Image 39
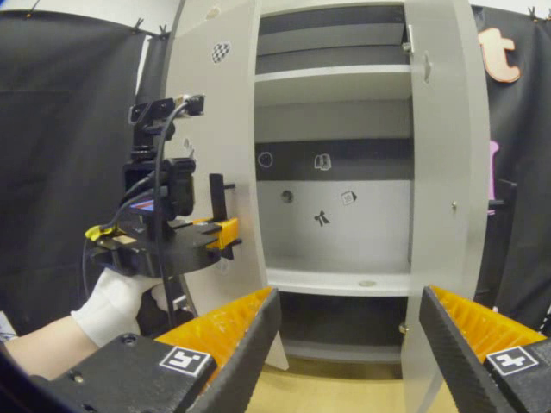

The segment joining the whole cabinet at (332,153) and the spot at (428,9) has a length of 59.2 centimeters.
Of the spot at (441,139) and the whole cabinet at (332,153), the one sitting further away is the whole cabinet at (332,153).
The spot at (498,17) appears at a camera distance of 62.4 centimeters.
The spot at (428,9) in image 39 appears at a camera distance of 19.4 centimeters.
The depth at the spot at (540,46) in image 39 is 56.9 centimeters.
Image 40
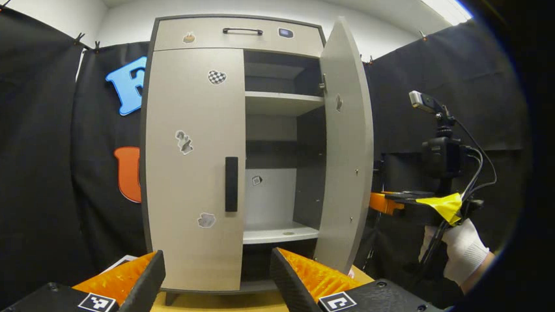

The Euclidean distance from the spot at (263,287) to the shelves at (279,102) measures 68.4 centimeters.
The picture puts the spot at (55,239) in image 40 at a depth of 44.1 centimeters.
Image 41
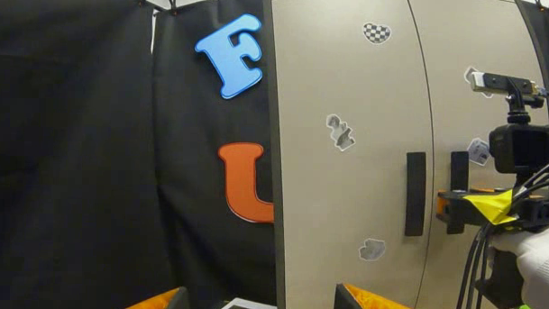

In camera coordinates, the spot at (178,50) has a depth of 99.3 centimeters.
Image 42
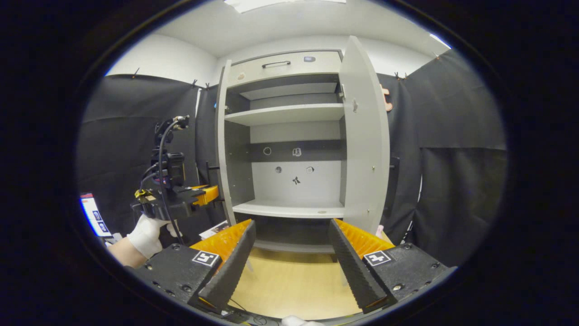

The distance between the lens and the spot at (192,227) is 88.2 centimeters.
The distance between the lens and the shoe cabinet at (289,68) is 46.1 centimeters.
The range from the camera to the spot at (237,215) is 65.8 centimeters.
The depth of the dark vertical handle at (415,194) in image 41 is 40.5 centimeters.
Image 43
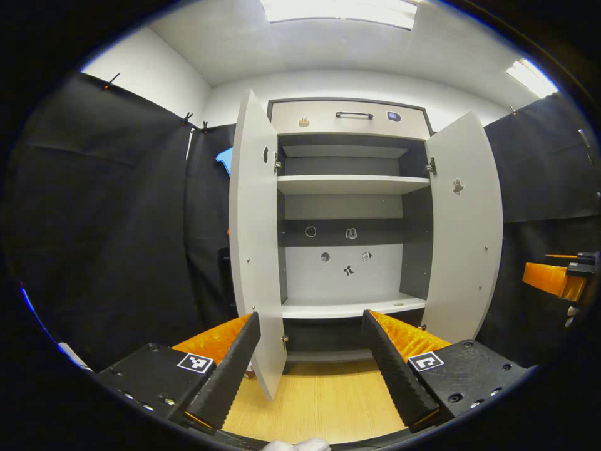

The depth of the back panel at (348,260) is 78.6 centimeters.
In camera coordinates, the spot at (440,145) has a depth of 40.1 centimeters.
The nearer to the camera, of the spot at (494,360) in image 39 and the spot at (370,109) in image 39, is the spot at (494,360) in image 39.
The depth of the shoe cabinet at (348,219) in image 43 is 78.0 centimeters.
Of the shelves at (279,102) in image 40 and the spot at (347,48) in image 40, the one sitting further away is the shelves at (279,102) in image 40.
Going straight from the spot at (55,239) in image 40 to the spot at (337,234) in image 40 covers 112.1 centimeters.
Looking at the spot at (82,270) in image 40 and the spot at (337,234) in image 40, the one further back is the spot at (82,270) in image 40.
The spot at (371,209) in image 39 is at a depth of 78.1 centimeters.
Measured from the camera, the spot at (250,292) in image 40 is 54.6 centimeters away.
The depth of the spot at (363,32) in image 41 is 43.6 centimeters.
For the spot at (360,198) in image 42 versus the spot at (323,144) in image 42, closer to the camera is the spot at (360,198) in image 42.
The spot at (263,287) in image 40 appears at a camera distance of 58.2 centimeters.
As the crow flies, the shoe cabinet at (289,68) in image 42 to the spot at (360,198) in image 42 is 58.9 centimeters.
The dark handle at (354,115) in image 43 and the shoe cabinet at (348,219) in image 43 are 44.7 centimeters apart.
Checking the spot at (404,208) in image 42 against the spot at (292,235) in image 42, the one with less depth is the spot at (292,235) in image 42.
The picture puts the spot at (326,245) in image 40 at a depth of 51.2 centimeters.
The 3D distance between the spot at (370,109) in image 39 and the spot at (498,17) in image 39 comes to 91.2 centimeters.
